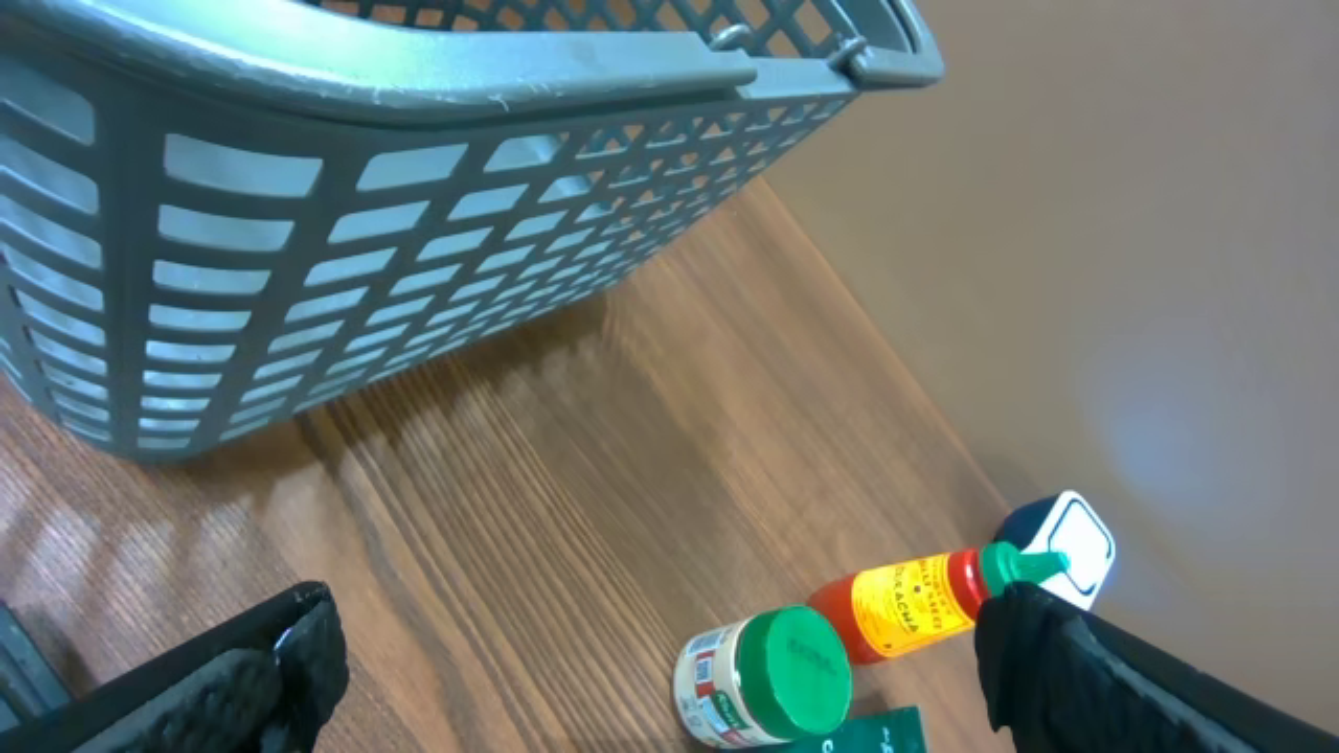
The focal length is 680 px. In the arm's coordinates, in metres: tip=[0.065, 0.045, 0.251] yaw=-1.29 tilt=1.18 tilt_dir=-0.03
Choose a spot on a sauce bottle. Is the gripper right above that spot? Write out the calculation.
Sauce bottle: pixel (909, 597)
Spot straight below the gripper: below the image
Offset right in the image ≈ 0.328 m
Offset up in the image ≈ 0.112 m
Image right, in the arm's axes = (cos(yaw), sin(yaw)) = (cos(-1.29), sin(-1.29)) = (0.277, -0.961)
Image up, in the arm's axes = (-sin(yaw), cos(yaw)) = (0.961, 0.277)
Move = offset right · image right + offset up · image up = 0.328 · (0.277, -0.961) + 0.112 · (0.961, 0.277) = (0.198, -0.284) m
Goal = tip + move = (0.065, 0.045) + (0.198, -0.284) = (0.263, -0.239) m
Length of the move = √(0.198² + (-0.284)²) = 0.346 m
Lined up (within 0.02 m)? 0.346 ≥ 0.02, so no
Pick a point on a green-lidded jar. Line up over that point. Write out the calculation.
Green-lidded jar: pixel (764, 674)
Spot straight below the gripper: below the image
Offset right in the image ≈ 0.201 m
Offset up in the image ≈ 0.049 m
Image right, in the arm's axes = (cos(yaw), sin(yaw)) = (cos(-1.29), sin(-1.29)) = (0.277, -0.961)
Image up, in the arm's axes = (-sin(yaw), cos(yaw)) = (0.961, 0.277)
Move = offset right · image right + offset up · image up = 0.201 · (0.277, -0.961) + 0.049 · (0.961, 0.277) = (0.103, -0.180) m
Goal = tip + move = (0.065, 0.045) + (0.103, -0.180) = (0.168, -0.135) m
Length of the move = √(0.103² + (-0.180)²) = 0.207 m
Already lined up (within 0.02 m)? 0.207 ≥ 0.02, so no
